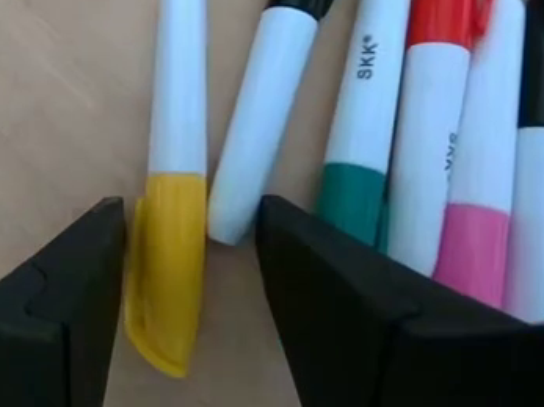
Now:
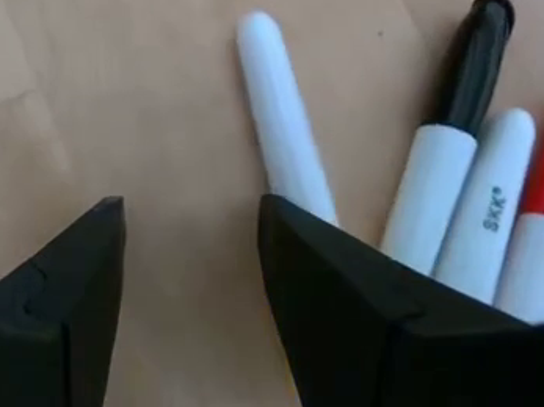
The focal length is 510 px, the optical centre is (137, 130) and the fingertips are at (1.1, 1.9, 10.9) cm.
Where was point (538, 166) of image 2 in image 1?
out of view
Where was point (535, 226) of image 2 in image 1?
[415, 57]
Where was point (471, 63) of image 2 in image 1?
out of view
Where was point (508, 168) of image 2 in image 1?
[388, 10]
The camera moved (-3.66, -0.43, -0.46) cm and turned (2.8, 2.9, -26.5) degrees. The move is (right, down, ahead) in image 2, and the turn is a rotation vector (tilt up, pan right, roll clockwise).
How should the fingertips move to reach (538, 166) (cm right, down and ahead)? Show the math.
In image 1: out of view, so can't triangulate
Depth ≈ 12.1 cm
Right of the camera = (x - centre x) * depth / focal length = (538 - 137) * 12.1 / 510 = 9.5 cm
Down from the camera = (y - centre y) * depth / focal length = (166 - 130) * 12.1 / 510 = 0.9 cm
Offset = (right, down, depth) - fingertips = (9.5, 0.9, 12.1) - (1.1, 1.9, 10.9) = (8.4, -1.0, 1.2) cm
Between the fingers? no
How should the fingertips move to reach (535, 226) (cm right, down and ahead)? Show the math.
In image 1: (415, 57)
Lens distortion: small
Without the rotation = (415, 57) rotated by (-2.8, -2.9, 26.5) degrees = (381, 205)
Shift in x = 381 - 535 = -154 px
Pixels from centre = 381 - 137 = 244 px
Depth = (focal length * move right - pixels from centre * move ahead) / shift = (510 * (-3.66) - 244 * (-0.46)) / (-154) = (-1866.6 - (-112.24)) / (-154) = -1754.36 / (-154) = 11.4 cm
Right of the camera = (x - centre x) * depth / focal length = (535 - 137) * 11.4 / 510 = 8.9 cm
Down from the camera = (y - centre y) * depth / focal length = (226 - 130) * 11.4 / 510 = 2.1 cm
Offset = (right, down, depth) - fingertips = (8.9, 2.1, 11.4) - (1.1, 1.9, 10.9) = (7.8, 0.2, 0.5) cm
Between the fingers? no
